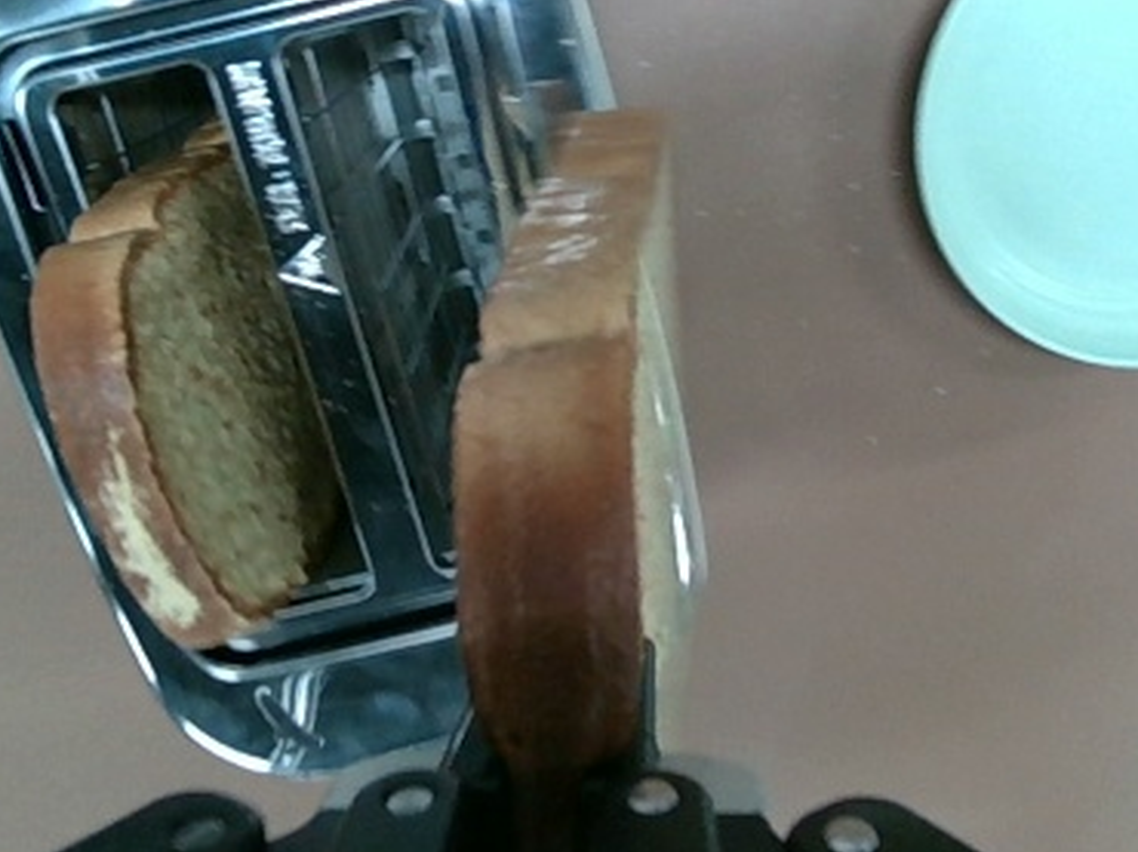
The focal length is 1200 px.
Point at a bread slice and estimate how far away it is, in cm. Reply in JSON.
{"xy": [170, 361], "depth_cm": 25.5}
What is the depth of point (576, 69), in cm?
27.4
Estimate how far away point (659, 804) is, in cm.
11.7
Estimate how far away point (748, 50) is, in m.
0.455
